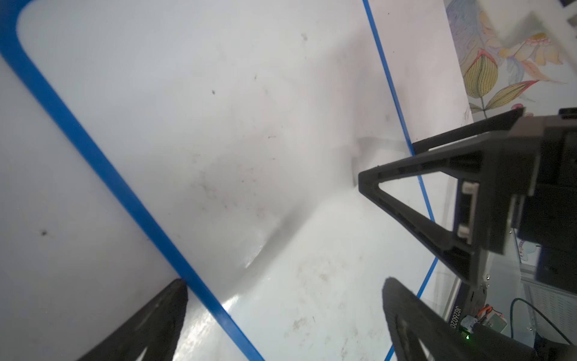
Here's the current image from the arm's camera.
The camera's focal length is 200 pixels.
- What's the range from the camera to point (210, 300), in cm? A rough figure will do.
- about 10cm
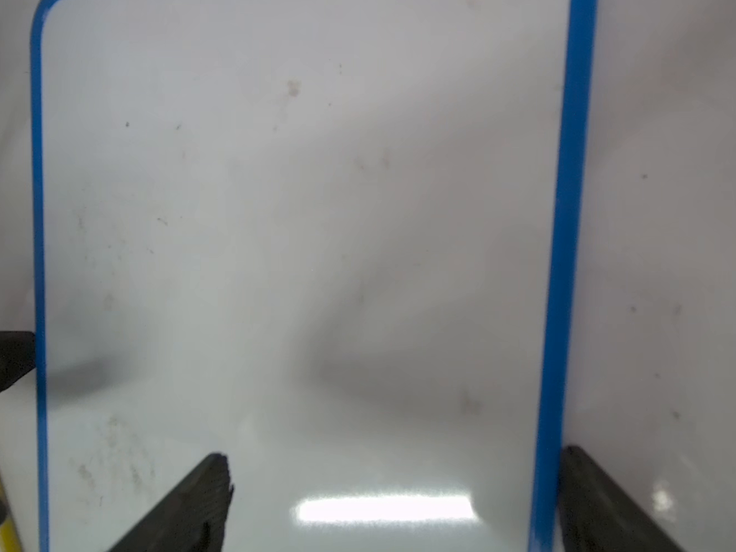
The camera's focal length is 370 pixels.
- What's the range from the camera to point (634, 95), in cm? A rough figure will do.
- about 9cm
